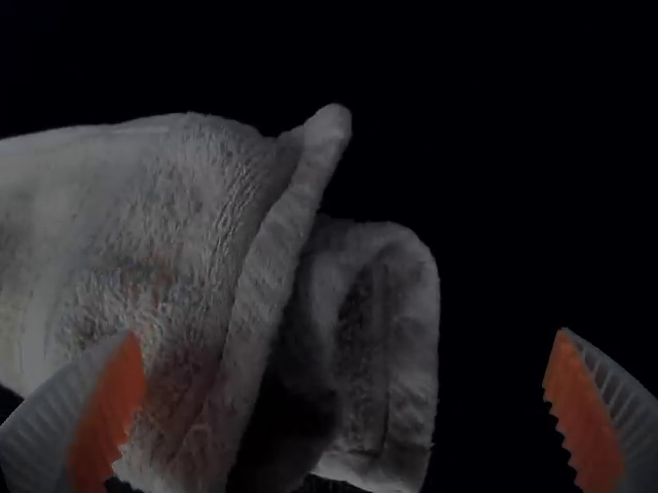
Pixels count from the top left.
Along the viewing direction, how far away is the point at column 419, row 346?
1) 88 millimeters 2) 194 millimeters 3) 130 millimeters
3)
Between the point at column 313, row 137 and the point at column 338, row 229, how far is it?
1) 34 millimeters 2) 57 millimeters
1)
Out of the point at column 313, row 137 and the point at column 338, row 229, which one is the farther away?
1) the point at column 313, row 137 2) the point at column 338, row 229
1)
From where the camera sits, does the point at column 389, row 427 lie nearer than the point at column 296, row 330?
1) No 2) Yes
1)
Next, the distance between the point at column 419, row 346 and the point at column 389, row 427.
1) 42 millimeters 2) 22 millimeters 3) 83 millimeters 4) 163 millimeters
2)
Please tell me the depth of the point at column 100, row 316 as seen from the camera.
1) 224 millimeters 2) 124 millimeters
2)
